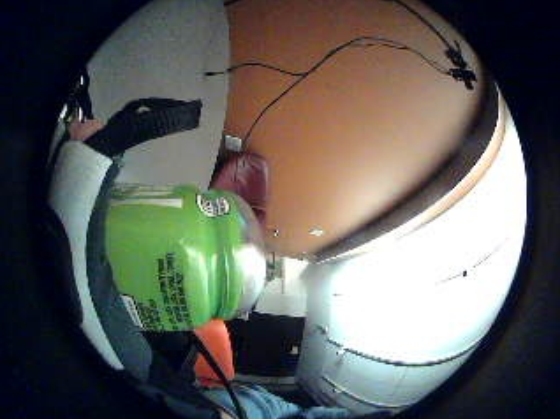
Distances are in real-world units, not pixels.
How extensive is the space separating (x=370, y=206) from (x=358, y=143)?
0.624 m

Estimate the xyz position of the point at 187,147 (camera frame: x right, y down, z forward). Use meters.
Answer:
(-0.294, -0.193, 0.339)

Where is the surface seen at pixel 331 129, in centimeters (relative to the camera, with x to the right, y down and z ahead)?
(27.1, -41.9, 59.4)

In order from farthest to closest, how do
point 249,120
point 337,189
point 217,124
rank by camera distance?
point 337,189 > point 249,120 > point 217,124

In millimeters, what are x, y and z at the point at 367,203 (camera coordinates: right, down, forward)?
(726, -44, 979)

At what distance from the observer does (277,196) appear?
1.134 m

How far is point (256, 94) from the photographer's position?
509 mm

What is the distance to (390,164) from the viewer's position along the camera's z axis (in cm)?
65.3

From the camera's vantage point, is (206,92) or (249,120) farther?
(249,120)

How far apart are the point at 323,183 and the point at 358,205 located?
1.291ft

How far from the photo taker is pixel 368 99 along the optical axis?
16.15 inches

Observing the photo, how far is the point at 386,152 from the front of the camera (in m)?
0.598

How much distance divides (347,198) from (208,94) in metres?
1.075

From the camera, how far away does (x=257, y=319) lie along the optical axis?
324.7cm

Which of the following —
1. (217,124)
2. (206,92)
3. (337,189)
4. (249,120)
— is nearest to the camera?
(206,92)

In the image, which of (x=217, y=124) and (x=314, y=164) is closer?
(x=217, y=124)

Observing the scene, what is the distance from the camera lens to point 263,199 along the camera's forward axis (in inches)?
41.15

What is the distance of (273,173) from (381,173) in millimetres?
750

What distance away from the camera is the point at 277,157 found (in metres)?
0.815

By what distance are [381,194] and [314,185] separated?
0.546 meters

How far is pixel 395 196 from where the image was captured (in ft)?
2.758

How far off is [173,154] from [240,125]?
0.511 meters
